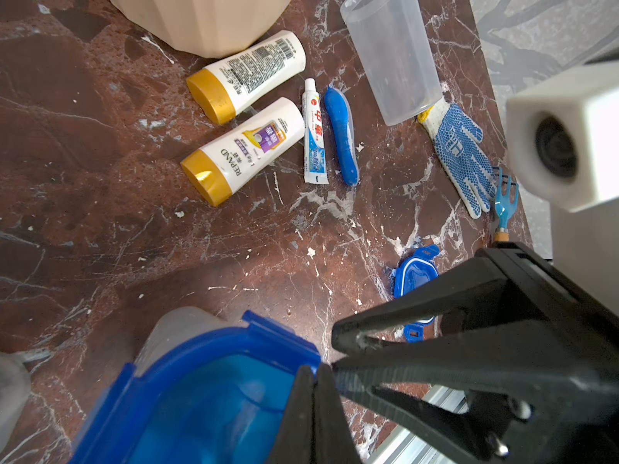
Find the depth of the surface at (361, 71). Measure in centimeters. 34.3 centimeters.
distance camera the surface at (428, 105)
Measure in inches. 12.1 inches.
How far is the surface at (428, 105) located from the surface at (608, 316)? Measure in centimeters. 27.6 centimeters.
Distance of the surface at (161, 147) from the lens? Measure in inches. 8.5 inches.
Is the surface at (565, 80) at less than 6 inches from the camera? Yes.
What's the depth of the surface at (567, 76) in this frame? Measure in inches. 3.0 inches.
